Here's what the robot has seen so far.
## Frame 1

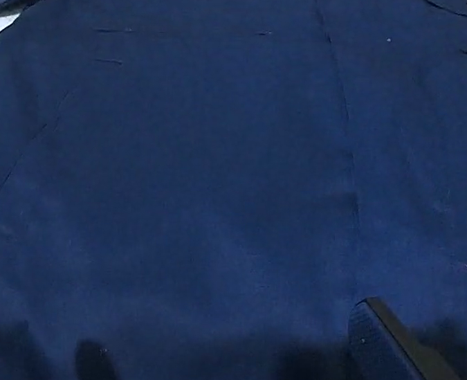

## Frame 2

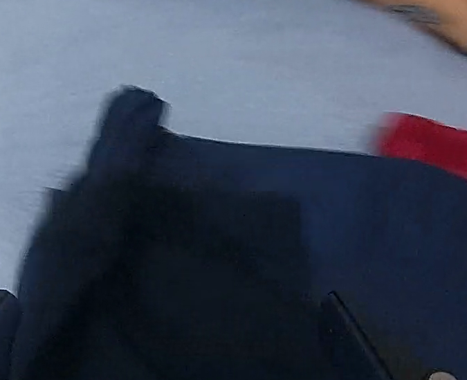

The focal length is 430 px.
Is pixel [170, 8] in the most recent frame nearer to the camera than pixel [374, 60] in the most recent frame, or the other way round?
Pixel [170, 8] in the most recent frame.
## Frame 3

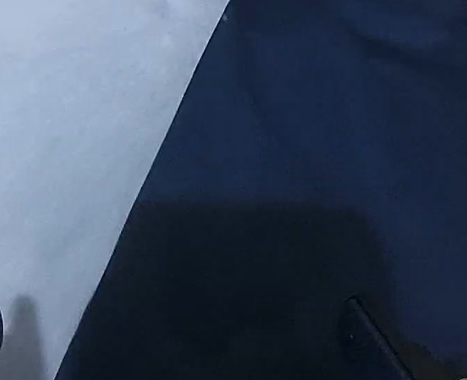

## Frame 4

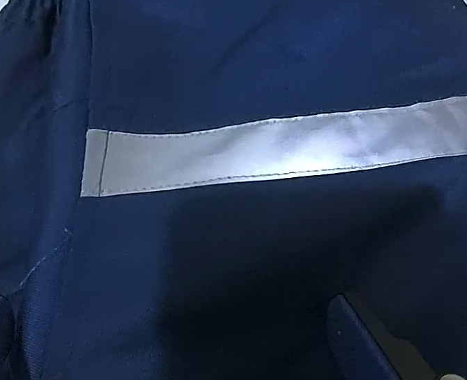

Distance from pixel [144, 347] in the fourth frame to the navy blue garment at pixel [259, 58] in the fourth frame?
10.7 centimetres.
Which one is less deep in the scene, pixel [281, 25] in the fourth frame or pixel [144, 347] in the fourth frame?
Pixel [144, 347] in the fourth frame.
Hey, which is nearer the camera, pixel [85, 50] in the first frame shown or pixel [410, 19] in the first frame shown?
Pixel [85, 50] in the first frame shown.
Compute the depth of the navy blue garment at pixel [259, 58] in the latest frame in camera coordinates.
15.4 centimetres.
